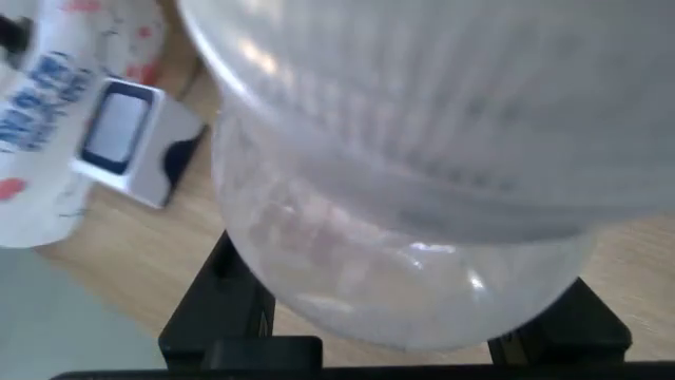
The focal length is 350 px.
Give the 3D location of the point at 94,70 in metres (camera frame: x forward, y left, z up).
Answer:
(0.362, 0.255, 0.124)

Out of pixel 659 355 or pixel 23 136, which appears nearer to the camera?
pixel 659 355

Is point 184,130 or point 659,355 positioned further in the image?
point 184,130

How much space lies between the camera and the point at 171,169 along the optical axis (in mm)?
359

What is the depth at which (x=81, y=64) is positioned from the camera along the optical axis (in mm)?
351

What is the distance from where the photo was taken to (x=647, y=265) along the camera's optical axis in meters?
0.236

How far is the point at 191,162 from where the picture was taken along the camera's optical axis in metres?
0.384

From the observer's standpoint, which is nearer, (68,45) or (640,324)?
(640,324)

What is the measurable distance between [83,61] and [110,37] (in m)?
0.039

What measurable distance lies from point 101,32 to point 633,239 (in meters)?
0.509

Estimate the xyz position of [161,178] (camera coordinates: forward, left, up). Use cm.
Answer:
(35.3, 17.9, 1.0)

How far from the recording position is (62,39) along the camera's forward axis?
1.098 feet

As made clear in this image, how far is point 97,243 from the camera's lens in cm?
39.1

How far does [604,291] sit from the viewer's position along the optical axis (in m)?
0.237

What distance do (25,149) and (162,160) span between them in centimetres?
13.4

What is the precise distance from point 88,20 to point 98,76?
54 millimetres

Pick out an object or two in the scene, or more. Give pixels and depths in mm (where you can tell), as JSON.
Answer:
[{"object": "scanner", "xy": [132, 143], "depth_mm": 339}, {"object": "bottle", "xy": [401, 179]}]

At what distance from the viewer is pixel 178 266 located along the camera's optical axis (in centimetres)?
34.7
